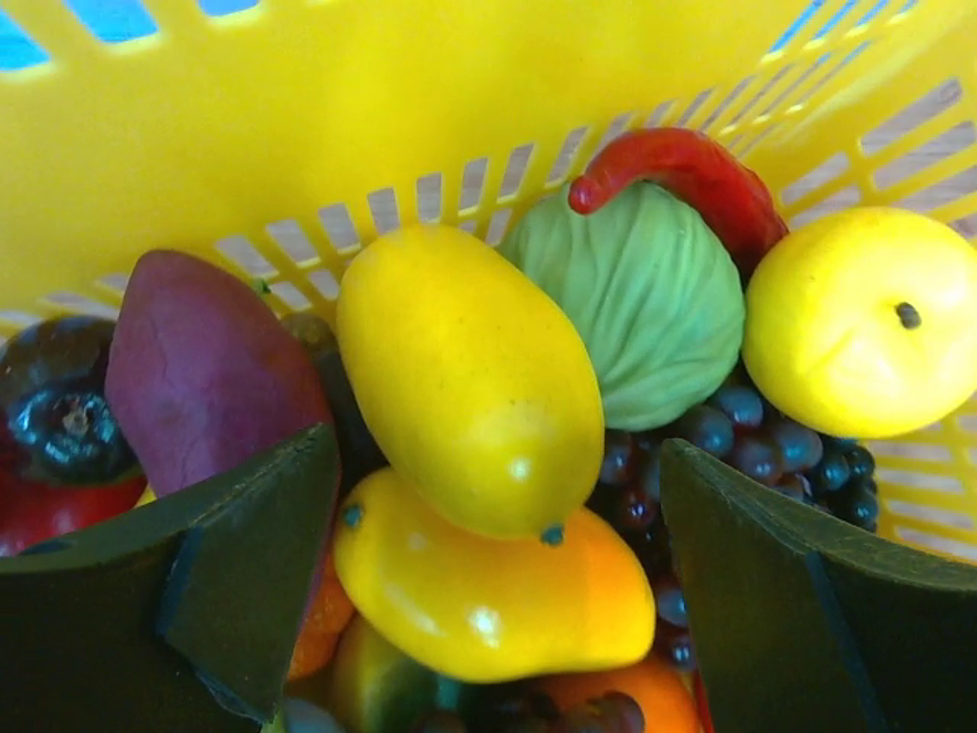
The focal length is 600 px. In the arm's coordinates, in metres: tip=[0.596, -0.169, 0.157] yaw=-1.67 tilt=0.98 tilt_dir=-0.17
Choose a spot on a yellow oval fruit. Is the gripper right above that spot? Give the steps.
Yellow oval fruit: pixel (469, 370)
Spot straight below the gripper: (494, 445)
Offset right in the image ≈ -0.008 m
Offset up in the image ≈ 0.017 m
Image right, in the arm's axes = (cos(yaw), sin(yaw)) = (cos(-1.67), sin(-1.67)) = (-0.099, -0.995)
Image up, in the arm's axes = (-sin(yaw), cos(yaw)) = (0.995, -0.099)
Move = offset right × image right + offset up × image up = -0.008 × (-0.099, -0.995) + 0.017 × (0.995, -0.099) = (0.018, 0.006) m
Target = tip + move = (0.596, -0.169) + (0.018, 0.006) = (0.614, -0.163) m
Distance to move = √(0.018² + 0.006²) = 0.019 m
Lined up (within 0.02 m)? 0.019 < 0.02, so yes
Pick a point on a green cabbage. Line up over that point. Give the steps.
Green cabbage: pixel (638, 274)
Spot straight below the gripper: (494, 445)
Offset right in the image ≈ 0.047 m
Offset up in the image ≈ 0.053 m
Image right, in the arm's axes = (cos(yaw), sin(yaw)) = (cos(-1.67), sin(-1.67)) = (-0.099, -0.995)
Image up, in the arm's axes = (-sin(yaw), cos(yaw)) = (0.995, -0.099)
Move = offset right × image right + offset up × image up = 0.047 × (-0.099, -0.995) + 0.053 × (0.995, -0.099) = (0.048, -0.052) m
Target = tip + move = (0.596, -0.169) + (0.048, -0.052) = (0.644, -0.221) m
Distance to move = √(0.048² + (-0.052)²) = 0.071 m
Lined up before the move (within 0.02 m)? 0.071 ≥ 0.02, so no
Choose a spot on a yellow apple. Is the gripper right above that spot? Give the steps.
Yellow apple: pixel (860, 342)
Spot straight below the gripper: (494, 445)
Offset right in the image ≈ 0.116 m
Offset up in the image ≈ 0.034 m
Image right, in the arm's axes = (cos(yaw), sin(yaw)) = (cos(-1.67), sin(-1.67)) = (-0.099, -0.995)
Image up, in the arm's axes = (-sin(yaw), cos(yaw)) = (0.995, -0.099)
Move = offset right × image right + offset up × image up = 0.116 × (-0.099, -0.995) + 0.034 × (0.995, -0.099) = (0.022, -0.119) m
Target = tip + move = (0.596, -0.169) + (0.022, -0.119) = (0.618, -0.288) m
Distance to move = √(0.022² + (-0.119)²) = 0.121 m
Lined up (within 0.02 m)? 0.121 ≥ 0.02, so no
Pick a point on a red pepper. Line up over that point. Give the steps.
Red pepper: pixel (677, 159)
Spot straight below the gripper: (494, 445)
Offset right in the image ≈ 0.058 m
Offset up in the image ≈ 0.091 m
Image right, in the arm's axes = (cos(yaw), sin(yaw)) = (cos(-1.67), sin(-1.67)) = (-0.099, -0.995)
Image up, in the arm's axes = (-sin(yaw), cos(yaw)) = (0.995, -0.099)
Move = offset right × image right + offset up × image up = 0.058 × (-0.099, -0.995) + 0.091 × (0.995, -0.099) = (0.085, -0.067) m
Target = tip + move = (0.596, -0.169) + (0.085, -0.067) = (0.681, -0.236) m
Distance to move = √(0.085² + (-0.067)²) = 0.108 m
Lined up before the move (within 0.02 m)? 0.108 ≥ 0.02, so no
